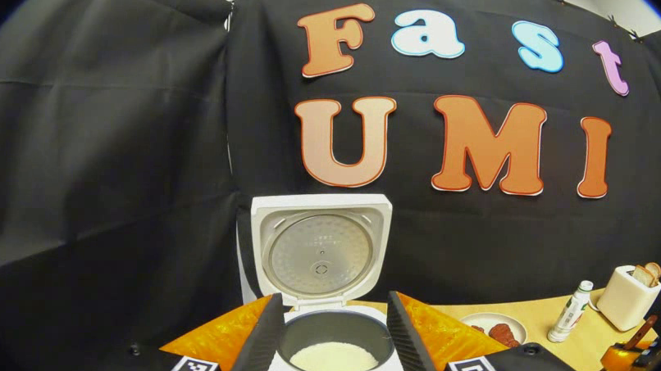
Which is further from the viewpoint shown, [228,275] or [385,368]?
[228,275]

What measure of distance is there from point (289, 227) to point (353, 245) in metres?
0.120

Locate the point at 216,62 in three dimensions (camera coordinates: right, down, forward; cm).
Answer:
(-44.9, -55.7, 86.4)

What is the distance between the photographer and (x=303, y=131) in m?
0.864

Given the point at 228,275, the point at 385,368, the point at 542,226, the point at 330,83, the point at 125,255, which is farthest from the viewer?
the point at 228,275

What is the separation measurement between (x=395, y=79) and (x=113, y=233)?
2.996ft

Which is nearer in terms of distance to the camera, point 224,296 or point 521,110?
point 521,110

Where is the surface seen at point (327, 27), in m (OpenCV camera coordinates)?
(-0.013, -0.645, 0.781)

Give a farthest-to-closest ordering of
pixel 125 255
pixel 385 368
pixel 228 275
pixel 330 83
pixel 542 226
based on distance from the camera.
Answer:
pixel 228 275 → pixel 330 83 → pixel 542 226 → pixel 125 255 → pixel 385 368

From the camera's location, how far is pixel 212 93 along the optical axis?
2.826 ft

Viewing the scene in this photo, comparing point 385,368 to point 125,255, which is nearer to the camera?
point 385,368

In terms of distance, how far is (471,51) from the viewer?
620 mm

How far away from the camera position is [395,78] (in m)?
0.719

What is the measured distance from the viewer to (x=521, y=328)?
0.441 m

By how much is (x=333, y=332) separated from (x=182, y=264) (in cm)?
53.7

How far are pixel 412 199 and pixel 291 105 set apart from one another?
54.6 centimetres

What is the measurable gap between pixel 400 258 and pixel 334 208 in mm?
473

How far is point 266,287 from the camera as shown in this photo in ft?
1.426

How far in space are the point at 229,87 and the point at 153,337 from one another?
1.045 metres

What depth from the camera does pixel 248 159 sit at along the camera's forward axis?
0.967 metres

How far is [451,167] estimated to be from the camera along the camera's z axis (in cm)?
68.5

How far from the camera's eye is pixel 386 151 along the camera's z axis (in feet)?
2.485

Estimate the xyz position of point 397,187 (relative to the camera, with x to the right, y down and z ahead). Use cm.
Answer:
(19.8, 0.5, 75.7)
